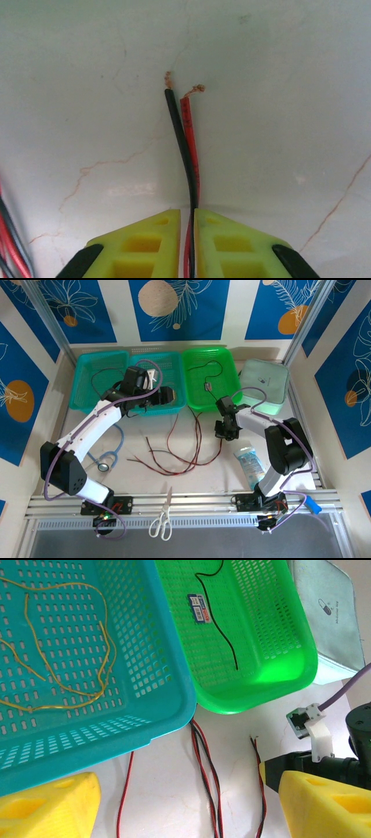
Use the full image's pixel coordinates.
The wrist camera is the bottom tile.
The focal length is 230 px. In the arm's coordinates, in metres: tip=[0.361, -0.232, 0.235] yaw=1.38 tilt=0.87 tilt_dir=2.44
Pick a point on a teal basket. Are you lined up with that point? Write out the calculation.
Teal basket: at (162, 693)
Spot straight below the gripper: (101, 771)
Gap right in the image ≈ 0.047 m
Gap up in the image ≈ 0.085 m
Image right, in the arm's axes = (cos(yaw), sin(yaw)) = (cos(1.38), sin(1.38)) = (0.190, 0.982)
Image up, in the arm's axes = (-sin(yaw), cos(yaw)) = (-0.982, 0.190)
Move = gap right × image right + gap up × image up = 0.047 × (0.190, 0.982) + 0.085 × (-0.982, 0.190) = (-0.075, 0.062) m
Goal = tip + move = (0.361, -0.232) + (-0.075, 0.062) = (0.286, -0.170) m
Length of the move = √((-0.075)² + 0.062²) = 0.097 m
Lined up (within 0.02 m)? 0.097 ≥ 0.02, so no
